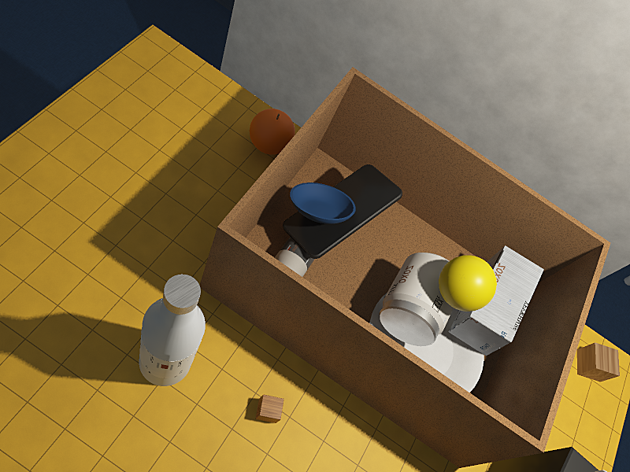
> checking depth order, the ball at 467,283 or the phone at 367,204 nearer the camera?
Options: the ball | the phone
the ball
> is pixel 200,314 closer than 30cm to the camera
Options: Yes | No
No
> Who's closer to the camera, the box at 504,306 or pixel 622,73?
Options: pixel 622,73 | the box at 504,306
the box at 504,306
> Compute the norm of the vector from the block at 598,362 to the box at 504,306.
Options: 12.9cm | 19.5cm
19.5cm
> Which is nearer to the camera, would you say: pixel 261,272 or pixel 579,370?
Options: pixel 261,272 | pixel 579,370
pixel 261,272
